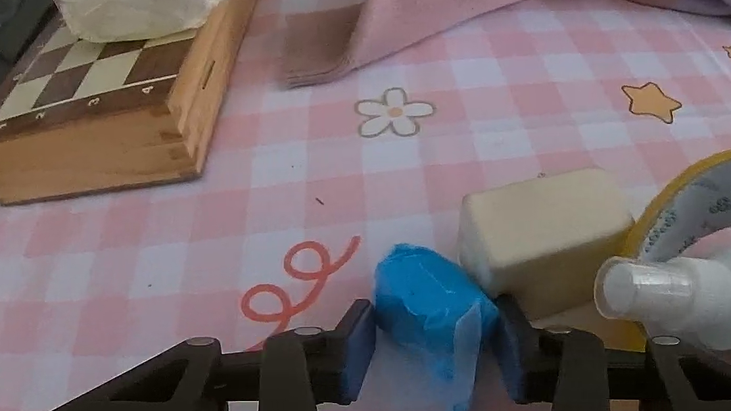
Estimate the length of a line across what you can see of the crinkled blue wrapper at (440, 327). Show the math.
Physical size ≈ 2.6 cm
Opposite edges: (412, 348), (485, 294)
Size in the image = √((485 - 412)² + (348 - 294)²) = 91 px
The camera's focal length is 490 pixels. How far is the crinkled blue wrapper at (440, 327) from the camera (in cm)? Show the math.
Depth = focal length · physical size / size in the image = 490 · 2.6 / 91 = 14.0 cm
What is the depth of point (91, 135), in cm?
18.2
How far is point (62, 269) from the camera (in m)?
0.178
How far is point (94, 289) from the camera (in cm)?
17.3
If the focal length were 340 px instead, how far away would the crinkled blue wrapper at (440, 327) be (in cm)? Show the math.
Depth = focal length · physical size / size in the image = 340 · 2.6 / 91 = 9.7 cm
